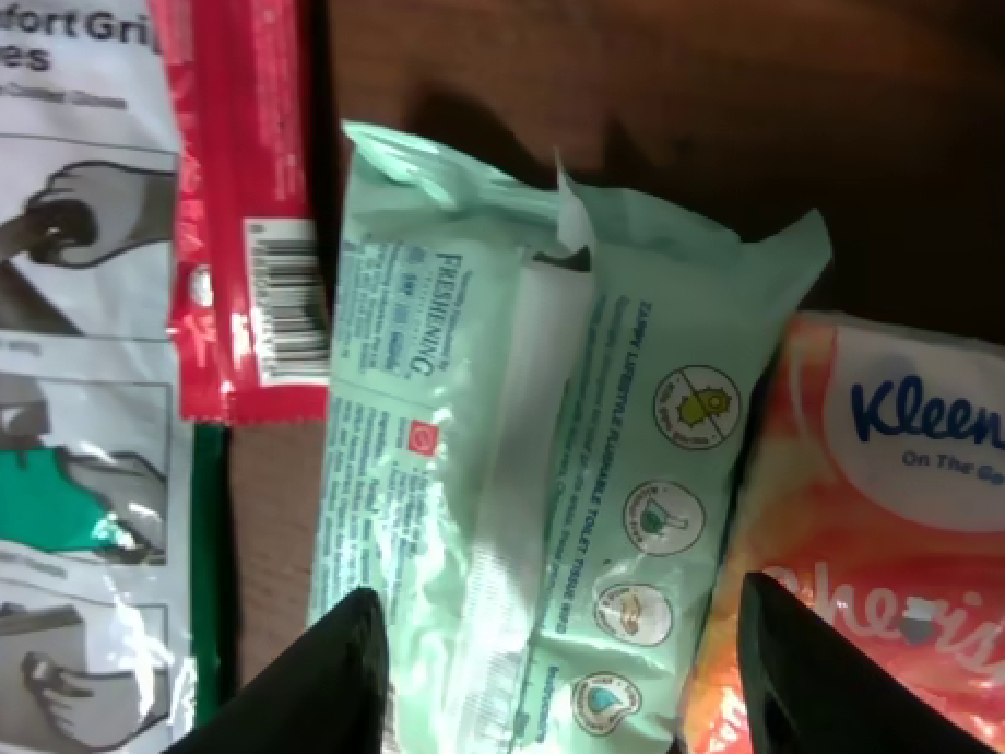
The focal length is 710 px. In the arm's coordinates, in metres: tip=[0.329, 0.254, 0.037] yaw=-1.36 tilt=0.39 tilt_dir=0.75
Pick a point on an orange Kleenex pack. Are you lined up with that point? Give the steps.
Orange Kleenex pack: pixel (953, 488)
Where the gripper would land: (571, 588)
Offset right in the image ≈ 0.054 m
Offset up in the image ≈ 0.021 m
Image right, in the arm's axes = (cos(yaw), sin(yaw)) = (cos(-1.36), sin(-1.36)) = (0.209, -0.978)
Image up, in the arm's axes = (-sin(yaw), cos(yaw)) = (0.978, 0.209)
Move = offset right · image right + offset up · image up = 0.054 · (0.209, -0.978) + 0.021 · (0.978, 0.209) = (0.032, -0.048) m
New position = tip + move = (0.329, 0.254) + (0.032, -0.048) = (0.361, 0.206) m
Length of the move = √(0.032² + (-0.048)²) = 0.058 m
Lined up (within 0.02 m)? 0.058 ≥ 0.02, so no
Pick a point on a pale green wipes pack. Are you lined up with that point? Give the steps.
Pale green wipes pack: pixel (540, 390)
Where the gripper would land: (571, 588)
Offset right in the image ≈ -0.005 m
Offset up in the image ≈ 0.033 m
Image right, in the arm's axes = (cos(yaw), sin(yaw)) = (cos(-1.36), sin(-1.36)) = (0.209, -0.978)
Image up, in the arm's axes = (-sin(yaw), cos(yaw)) = (0.978, 0.209)
Move = offset right · image right + offset up · image up = -0.005 · (0.209, -0.978) + 0.033 · (0.978, 0.209) = (0.031, 0.012) m
New position = tip + move = (0.329, 0.254) + (0.031, 0.012) = (0.360, 0.266) m
Length of the move = √(0.031² + 0.012²) = 0.033 m
Lined up (within 0.02 m)? 0.033 ≥ 0.02, so no
